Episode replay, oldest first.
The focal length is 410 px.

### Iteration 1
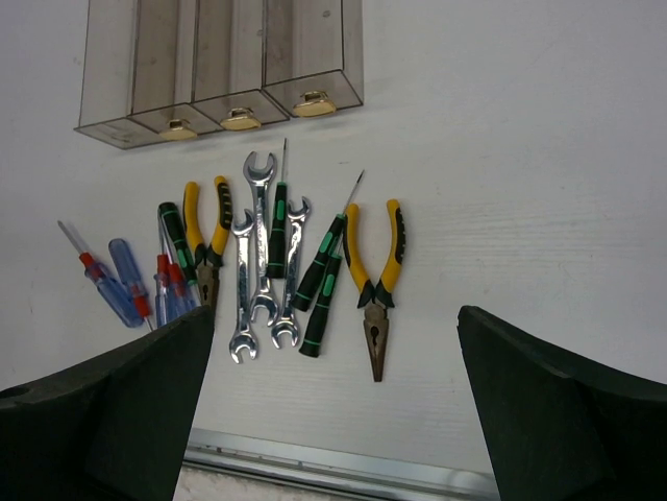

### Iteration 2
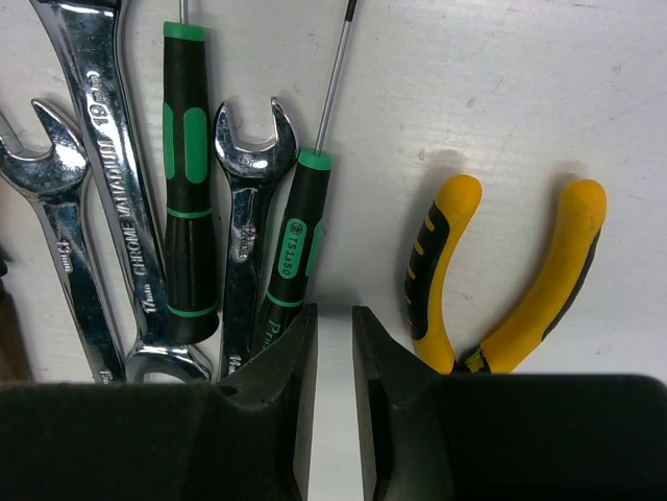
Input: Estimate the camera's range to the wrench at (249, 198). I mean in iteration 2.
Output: It's 12.8 cm away.
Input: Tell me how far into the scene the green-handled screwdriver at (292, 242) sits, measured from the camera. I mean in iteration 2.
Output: Roughly 12.9 cm from the viewpoint.

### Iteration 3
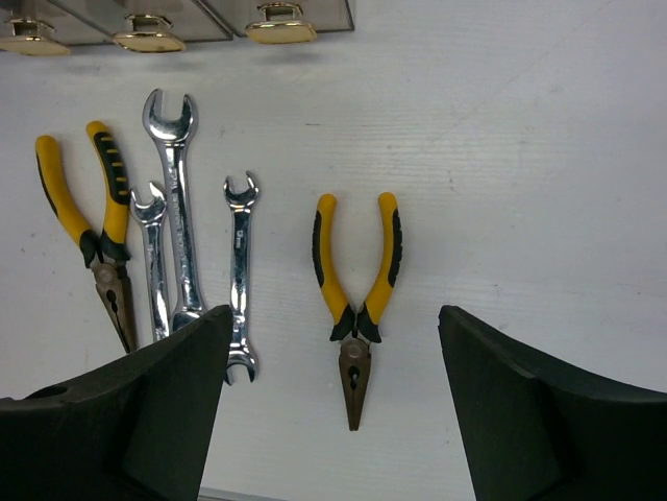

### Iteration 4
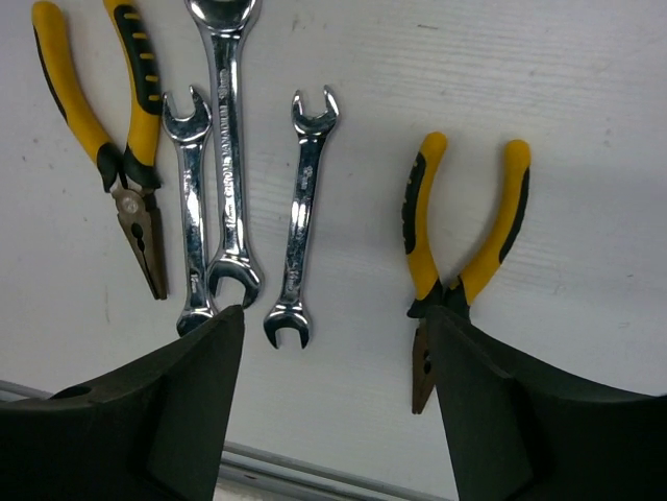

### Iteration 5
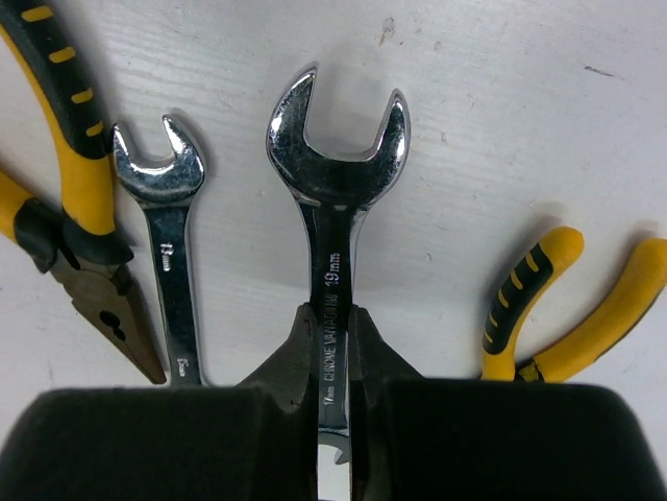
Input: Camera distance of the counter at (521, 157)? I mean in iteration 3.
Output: It's roughly 25.3 cm from the lens.
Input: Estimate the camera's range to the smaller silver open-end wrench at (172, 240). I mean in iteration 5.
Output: I'd estimate 14.1 cm.
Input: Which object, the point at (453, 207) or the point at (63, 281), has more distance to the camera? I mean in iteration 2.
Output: The point at (63, 281) is further.
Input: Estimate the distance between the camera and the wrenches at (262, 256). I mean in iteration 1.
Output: Approximately 42.2 cm.
